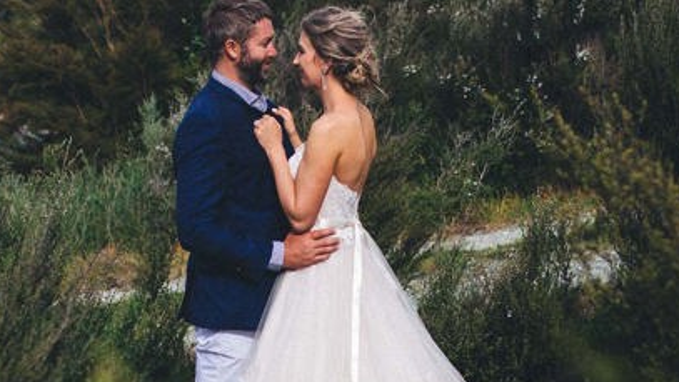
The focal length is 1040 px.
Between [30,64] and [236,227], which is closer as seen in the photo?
[236,227]

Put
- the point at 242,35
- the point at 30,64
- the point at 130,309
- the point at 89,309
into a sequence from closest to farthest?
1. the point at 242,35
2. the point at 89,309
3. the point at 130,309
4. the point at 30,64

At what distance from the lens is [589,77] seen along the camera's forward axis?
9.10 m

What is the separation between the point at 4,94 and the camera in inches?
557

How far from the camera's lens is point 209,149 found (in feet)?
11.8

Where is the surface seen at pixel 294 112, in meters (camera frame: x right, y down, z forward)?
(-0.37, -0.63, 8.31)

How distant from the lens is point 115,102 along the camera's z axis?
1353 centimetres

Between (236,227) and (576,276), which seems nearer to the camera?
(236,227)

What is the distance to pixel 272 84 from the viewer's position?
9.16 m

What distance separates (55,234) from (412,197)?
295cm

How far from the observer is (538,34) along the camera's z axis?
1059 centimetres

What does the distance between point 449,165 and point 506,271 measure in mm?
3501

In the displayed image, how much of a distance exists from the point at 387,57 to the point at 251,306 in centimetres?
638

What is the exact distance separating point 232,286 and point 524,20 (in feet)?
24.5

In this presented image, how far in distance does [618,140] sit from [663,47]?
6048mm

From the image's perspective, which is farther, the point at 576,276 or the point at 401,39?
the point at 401,39

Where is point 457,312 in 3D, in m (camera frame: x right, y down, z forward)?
(0.57, 0.59, 5.20)

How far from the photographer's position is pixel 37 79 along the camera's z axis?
13753 millimetres

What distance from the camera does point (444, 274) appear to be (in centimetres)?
545

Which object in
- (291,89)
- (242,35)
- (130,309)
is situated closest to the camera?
(242,35)

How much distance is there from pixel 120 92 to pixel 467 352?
30.8 ft

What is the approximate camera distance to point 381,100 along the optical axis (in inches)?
341

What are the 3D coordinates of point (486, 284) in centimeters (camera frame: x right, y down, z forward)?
(76, 48, 552)
